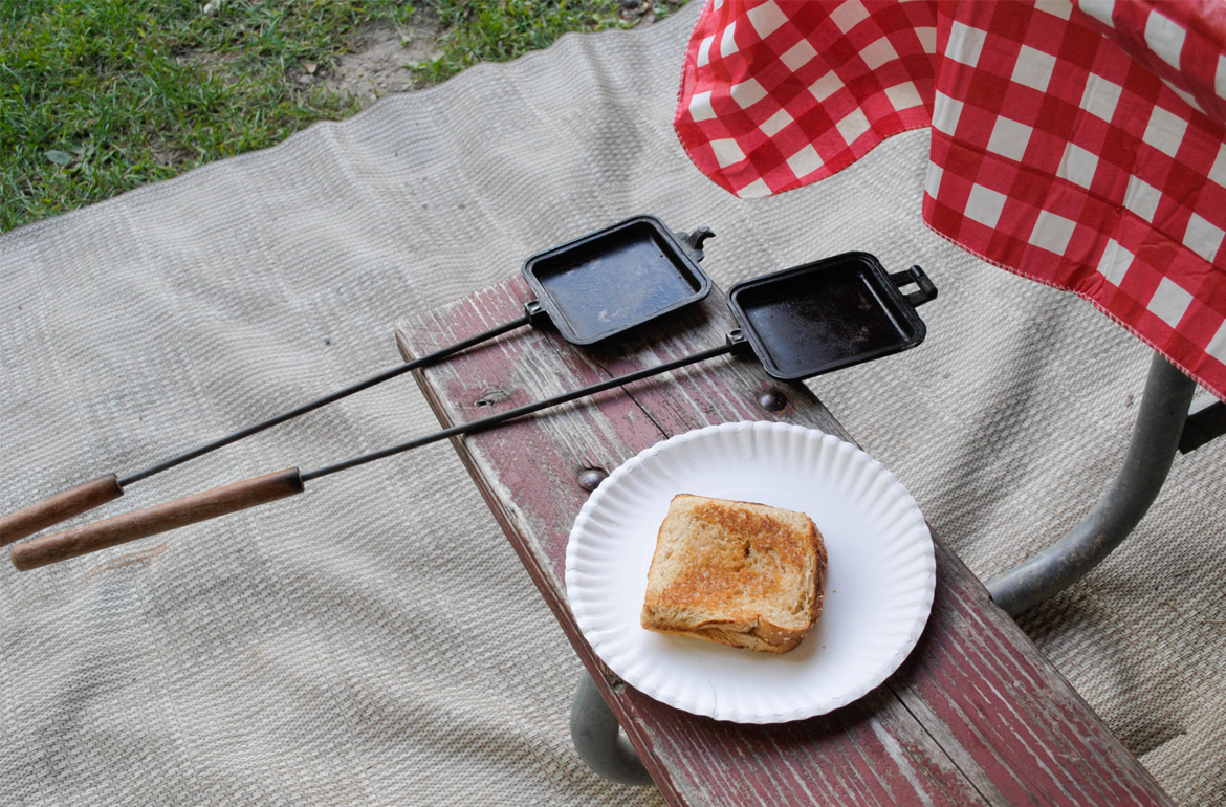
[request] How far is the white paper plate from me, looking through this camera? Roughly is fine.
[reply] 32 inches
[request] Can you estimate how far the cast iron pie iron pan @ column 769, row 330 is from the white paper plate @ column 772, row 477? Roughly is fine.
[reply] 5 inches
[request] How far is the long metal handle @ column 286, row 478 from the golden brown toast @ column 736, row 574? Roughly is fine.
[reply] 11 inches
